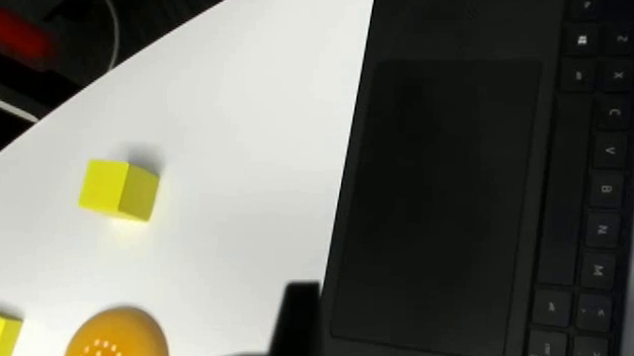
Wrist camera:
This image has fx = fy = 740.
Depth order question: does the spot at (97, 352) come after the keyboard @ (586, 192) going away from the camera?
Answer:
yes
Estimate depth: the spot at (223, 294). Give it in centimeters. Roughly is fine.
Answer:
42 centimeters
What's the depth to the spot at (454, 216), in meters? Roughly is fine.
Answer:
0.36 meters
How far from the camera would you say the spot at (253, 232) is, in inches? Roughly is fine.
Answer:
17 inches
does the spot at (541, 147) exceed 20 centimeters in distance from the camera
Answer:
yes
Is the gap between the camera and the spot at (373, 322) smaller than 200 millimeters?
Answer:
no
